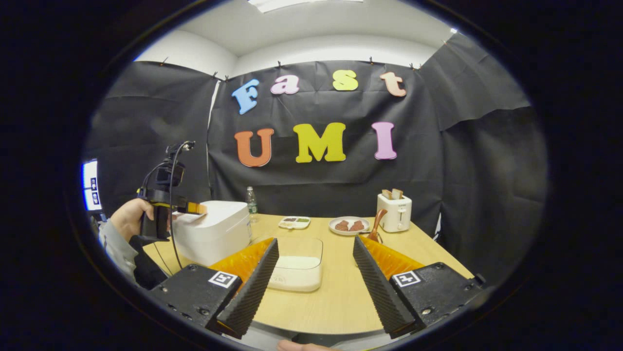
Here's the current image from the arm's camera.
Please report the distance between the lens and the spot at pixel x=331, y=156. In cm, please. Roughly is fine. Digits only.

104

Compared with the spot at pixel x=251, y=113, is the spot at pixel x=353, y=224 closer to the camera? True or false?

true

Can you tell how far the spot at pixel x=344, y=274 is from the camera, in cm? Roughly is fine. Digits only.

37

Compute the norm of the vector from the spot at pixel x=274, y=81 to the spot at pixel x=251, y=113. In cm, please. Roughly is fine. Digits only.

36

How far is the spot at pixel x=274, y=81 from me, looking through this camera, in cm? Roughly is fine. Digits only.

100

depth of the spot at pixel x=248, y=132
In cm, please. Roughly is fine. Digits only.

101

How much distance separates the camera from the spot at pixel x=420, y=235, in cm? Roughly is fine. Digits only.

53

